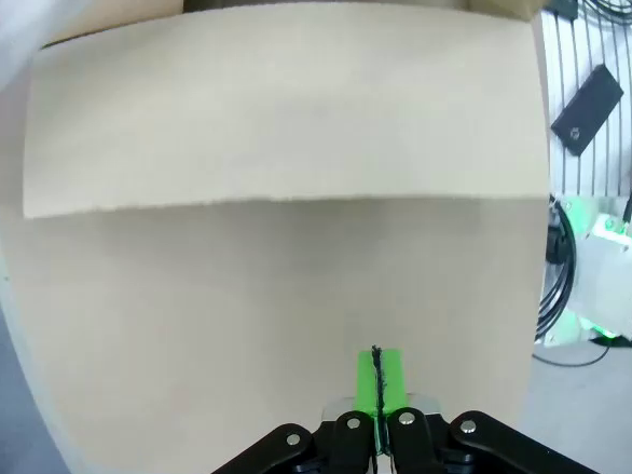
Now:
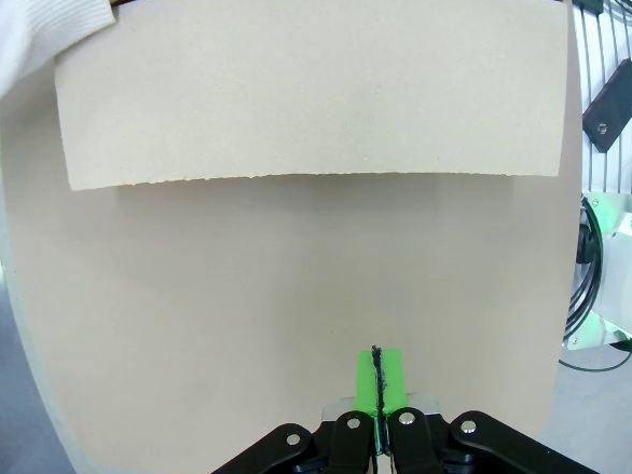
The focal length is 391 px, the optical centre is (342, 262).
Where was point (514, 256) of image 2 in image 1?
[485, 262]
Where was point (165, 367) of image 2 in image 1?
[160, 373]
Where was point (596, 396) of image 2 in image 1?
[581, 389]
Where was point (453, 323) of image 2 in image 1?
[428, 326]
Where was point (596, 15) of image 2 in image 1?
[571, 21]
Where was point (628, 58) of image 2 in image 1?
[602, 63]
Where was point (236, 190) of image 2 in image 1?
[221, 208]
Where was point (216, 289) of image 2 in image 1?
[205, 300]
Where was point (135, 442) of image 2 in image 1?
[133, 444]
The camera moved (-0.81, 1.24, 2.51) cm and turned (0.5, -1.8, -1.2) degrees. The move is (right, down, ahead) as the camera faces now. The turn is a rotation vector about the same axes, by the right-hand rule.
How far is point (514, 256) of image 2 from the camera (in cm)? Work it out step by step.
Same point in image 1: (485, 262)
Lens distortion: too large to triangulate
Estimated depth ≈ 33.9 cm
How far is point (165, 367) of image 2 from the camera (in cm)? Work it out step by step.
Same point in image 1: (160, 373)
Lens distortion: too large to triangulate
Estimated depth ≈ 36.0 cm
